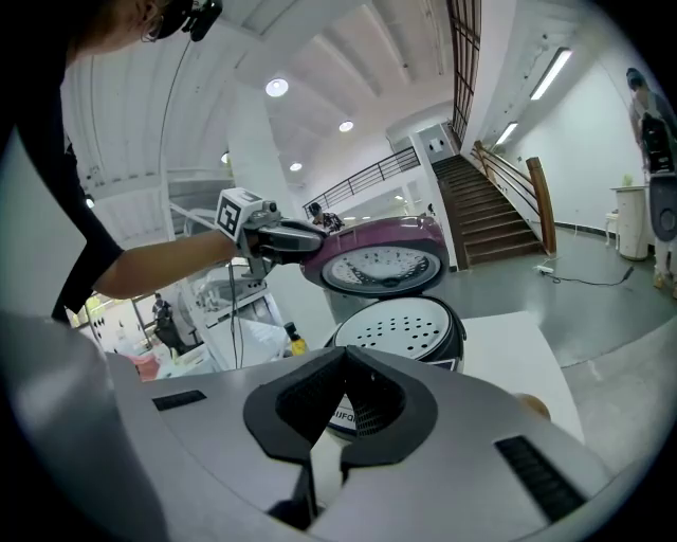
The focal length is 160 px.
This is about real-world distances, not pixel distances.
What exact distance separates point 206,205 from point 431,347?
170.0 cm

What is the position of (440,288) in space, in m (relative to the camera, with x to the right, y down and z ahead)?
(1.174, 0.233, 1.820)

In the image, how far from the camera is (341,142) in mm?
5959

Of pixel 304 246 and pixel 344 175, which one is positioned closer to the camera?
pixel 304 246

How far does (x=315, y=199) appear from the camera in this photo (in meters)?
7.429

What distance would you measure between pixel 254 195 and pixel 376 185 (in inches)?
261.20

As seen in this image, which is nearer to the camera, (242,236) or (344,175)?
(242,236)

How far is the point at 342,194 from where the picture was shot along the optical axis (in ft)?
22.006

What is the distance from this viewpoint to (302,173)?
270.81 inches

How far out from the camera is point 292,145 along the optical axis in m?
5.565

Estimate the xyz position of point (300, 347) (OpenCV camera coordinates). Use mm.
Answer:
(-137, 236, 445)

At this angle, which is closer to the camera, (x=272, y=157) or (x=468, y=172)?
(x=272, y=157)

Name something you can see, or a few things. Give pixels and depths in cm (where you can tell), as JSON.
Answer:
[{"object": "lid", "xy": [381, 259]}, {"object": "cooker", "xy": [407, 326], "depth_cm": 34.1}]

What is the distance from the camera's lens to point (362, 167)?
6068 millimetres

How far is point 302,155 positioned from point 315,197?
2.078 metres

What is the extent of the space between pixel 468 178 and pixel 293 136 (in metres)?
6.372

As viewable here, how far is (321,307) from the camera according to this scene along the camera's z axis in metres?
1.031

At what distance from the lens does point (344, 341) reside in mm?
331
